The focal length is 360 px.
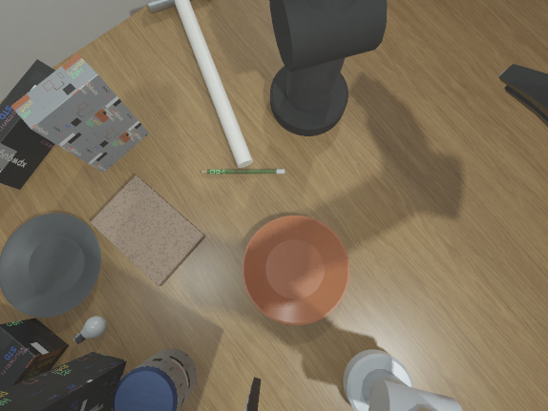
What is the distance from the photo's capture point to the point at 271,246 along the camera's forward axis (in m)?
0.537

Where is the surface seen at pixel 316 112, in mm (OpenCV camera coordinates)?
(65, -143, 547)

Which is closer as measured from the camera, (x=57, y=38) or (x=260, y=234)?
(x=260, y=234)

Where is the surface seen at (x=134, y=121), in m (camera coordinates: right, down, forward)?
(-0.206, -0.123, 0.522)

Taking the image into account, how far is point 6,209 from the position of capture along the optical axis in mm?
553

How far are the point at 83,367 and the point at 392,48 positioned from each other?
66.4cm

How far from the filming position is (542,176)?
566mm

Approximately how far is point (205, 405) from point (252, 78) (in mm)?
506

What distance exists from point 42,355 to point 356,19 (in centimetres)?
54.4

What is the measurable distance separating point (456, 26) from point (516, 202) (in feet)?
1.035

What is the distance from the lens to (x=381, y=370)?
471 millimetres

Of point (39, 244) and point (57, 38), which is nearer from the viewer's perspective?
point (39, 244)

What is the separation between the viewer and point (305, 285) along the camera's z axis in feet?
1.734

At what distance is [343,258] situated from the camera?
521mm

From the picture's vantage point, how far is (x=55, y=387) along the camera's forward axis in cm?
37.2

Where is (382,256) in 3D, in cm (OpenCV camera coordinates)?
(16.3, 7.8, 54.1)

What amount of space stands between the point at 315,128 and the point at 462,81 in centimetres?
27.0

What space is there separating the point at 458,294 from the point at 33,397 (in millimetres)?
540

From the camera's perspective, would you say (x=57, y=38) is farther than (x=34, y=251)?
Yes

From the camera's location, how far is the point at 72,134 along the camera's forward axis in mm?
448

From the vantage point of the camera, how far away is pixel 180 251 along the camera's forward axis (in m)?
0.521
